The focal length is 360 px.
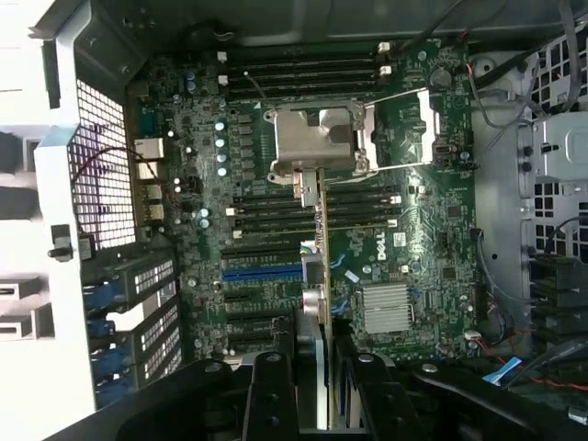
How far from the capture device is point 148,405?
81 mm

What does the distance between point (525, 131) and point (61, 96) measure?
0.39 m

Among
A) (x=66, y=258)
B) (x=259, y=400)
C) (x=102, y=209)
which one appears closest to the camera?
(x=259, y=400)

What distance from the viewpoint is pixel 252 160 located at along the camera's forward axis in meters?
0.33

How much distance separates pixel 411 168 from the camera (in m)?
0.34

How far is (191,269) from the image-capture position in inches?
13.37

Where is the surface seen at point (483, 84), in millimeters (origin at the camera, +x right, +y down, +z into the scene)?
(185, -137, 348)

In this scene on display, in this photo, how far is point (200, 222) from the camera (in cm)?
32.9

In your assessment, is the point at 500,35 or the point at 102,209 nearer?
the point at 102,209

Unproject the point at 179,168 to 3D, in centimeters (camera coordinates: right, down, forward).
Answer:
(-10.4, -5.2, 33.2)

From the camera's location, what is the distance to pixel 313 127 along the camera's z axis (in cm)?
13.2

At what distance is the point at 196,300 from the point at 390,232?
193mm

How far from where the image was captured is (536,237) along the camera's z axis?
0.35 m

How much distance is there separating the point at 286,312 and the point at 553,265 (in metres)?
0.23

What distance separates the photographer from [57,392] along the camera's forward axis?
36.0 cm

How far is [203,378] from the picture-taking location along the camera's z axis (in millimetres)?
95

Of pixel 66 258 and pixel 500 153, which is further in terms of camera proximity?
pixel 500 153

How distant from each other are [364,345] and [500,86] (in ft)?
0.94

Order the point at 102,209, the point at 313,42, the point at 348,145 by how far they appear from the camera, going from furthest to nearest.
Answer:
the point at 313,42 → the point at 102,209 → the point at 348,145

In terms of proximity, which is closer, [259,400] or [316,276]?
[259,400]

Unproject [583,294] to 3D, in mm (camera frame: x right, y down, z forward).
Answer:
(224, 53, 275)

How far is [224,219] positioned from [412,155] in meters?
0.18

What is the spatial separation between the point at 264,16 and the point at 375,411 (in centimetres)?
29.6
